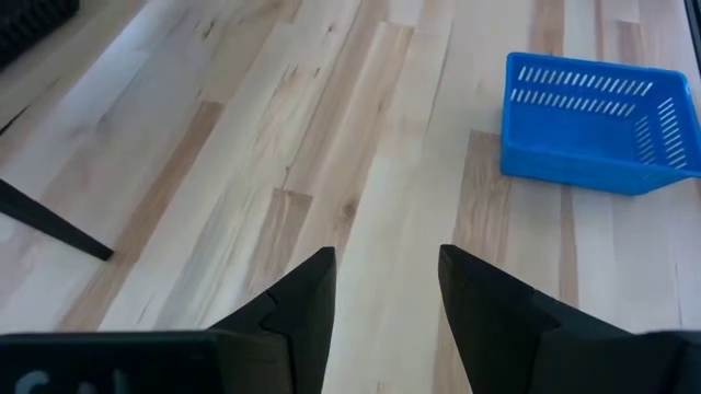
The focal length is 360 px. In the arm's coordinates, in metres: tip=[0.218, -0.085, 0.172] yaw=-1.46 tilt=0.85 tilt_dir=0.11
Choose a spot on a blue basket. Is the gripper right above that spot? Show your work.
Blue basket: pixel (599, 127)
Where the gripper would land: (368, 342)
Offset right in the image ≈ 0.243 m
Offset up in the image ≈ 0.204 m
Image right, in the arm's axes = (cos(yaw), sin(yaw)) = (cos(-1.46), sin(-1.46)) = (0.111, -0.994)
Image up, in the arm's axes = (-sin(yaw), cos(yaw)) = (0.994, 0.111)
Move = offset right · image right + offset up · image up = 0.243 · (0.111, -0.994) + 0.204 · (0.994, 0.111) = (0.230, -0.219) m
Target = tip + move = (0.218, -0.085) + (0.230, -0.219) = (0.448, -0.304) m
Distance to move = √(0.230² + (-0.219)²) = 0.318 m
Lined up (within 0.02 m)? 0.318 ≥ 0.02, so no
